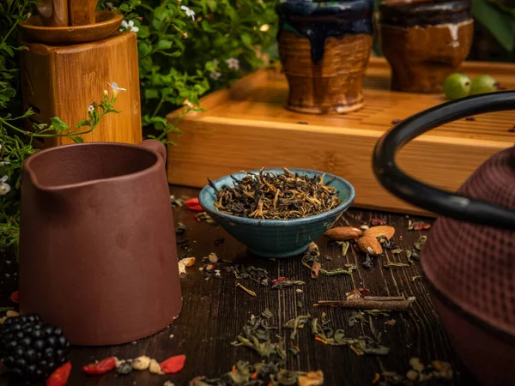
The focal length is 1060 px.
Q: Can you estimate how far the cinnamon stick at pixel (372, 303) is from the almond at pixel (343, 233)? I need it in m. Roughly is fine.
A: ~0.08 m
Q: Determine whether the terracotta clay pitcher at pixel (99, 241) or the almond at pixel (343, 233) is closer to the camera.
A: the terracotta clay pitcher
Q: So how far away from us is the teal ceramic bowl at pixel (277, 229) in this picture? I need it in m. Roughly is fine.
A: ~0.56 m
